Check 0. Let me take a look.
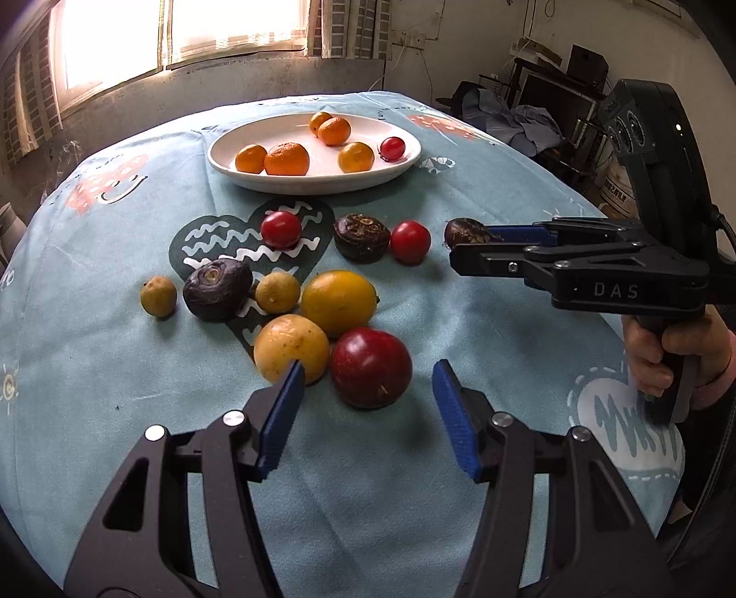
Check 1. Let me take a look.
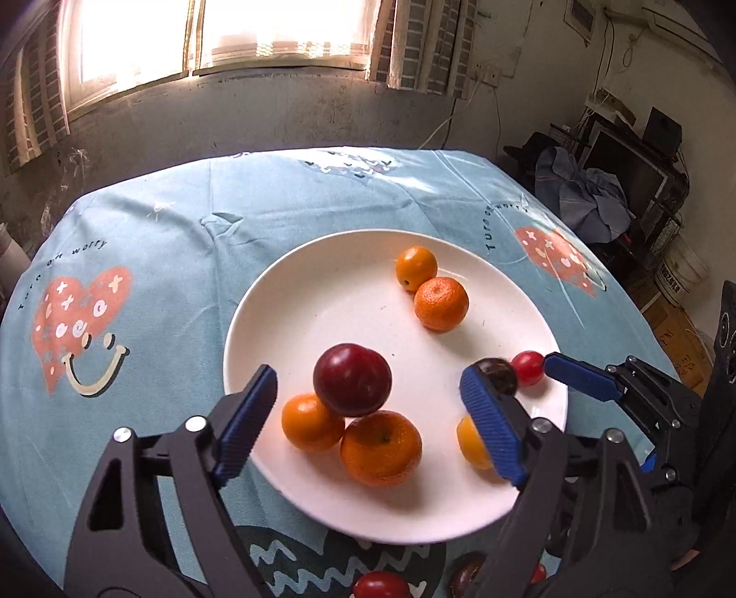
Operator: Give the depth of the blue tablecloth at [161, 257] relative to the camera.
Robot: roughly 222 mm
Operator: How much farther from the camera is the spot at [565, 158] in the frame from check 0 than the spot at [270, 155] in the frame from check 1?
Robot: 406 mm
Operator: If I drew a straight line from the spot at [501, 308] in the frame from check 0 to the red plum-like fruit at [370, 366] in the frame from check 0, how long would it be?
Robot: roughly 116 mm
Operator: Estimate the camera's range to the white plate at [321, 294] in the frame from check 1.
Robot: roughly 232 mm
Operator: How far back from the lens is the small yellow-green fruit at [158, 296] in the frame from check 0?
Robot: roughly 146 mm
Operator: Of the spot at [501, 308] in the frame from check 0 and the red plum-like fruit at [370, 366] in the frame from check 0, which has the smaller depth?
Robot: the red plum-like fruit at [370, 366] in the frame from check 0
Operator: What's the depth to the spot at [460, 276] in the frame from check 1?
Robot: roughly 264 mm
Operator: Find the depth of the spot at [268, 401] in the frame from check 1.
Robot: roughly 102 mm
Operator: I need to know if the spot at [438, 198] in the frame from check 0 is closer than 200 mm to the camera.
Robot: nope
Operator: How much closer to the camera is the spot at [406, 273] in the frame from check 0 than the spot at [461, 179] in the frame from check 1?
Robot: 223 mm
